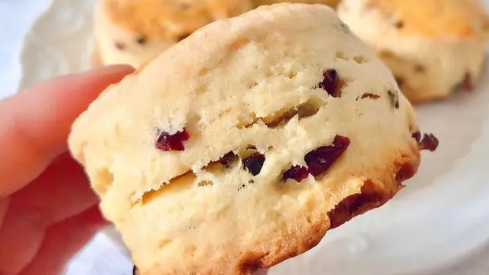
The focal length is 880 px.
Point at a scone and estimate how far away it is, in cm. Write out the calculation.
Pixel: (245, 145)
Opposite edges: (100, 205), (396, 85)
Span in pixels = sqrt((396 - 100)^2 + (205 - 85)^2) = 319 px
Physical span ≈ 5.7 cm
Depth = focal length * physical span / span in pixels = 880 * 5.7 / 319 = 15.7 cm
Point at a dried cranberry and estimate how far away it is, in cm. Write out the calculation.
Pixel: (318, 160)
Opposite edges: (283, 180), (350, 140)
Span in pixels = sqrt((350 - 283)^2 + (180 - 140)^2) = 78 px
Physical span ≈ 1.4 cm
Depth = focal length * physical span / span in pixels = 880 * 1.4 / 78 = 15.8 cm
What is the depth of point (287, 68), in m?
0.16
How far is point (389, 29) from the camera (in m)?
0.24
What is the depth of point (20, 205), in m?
0.21
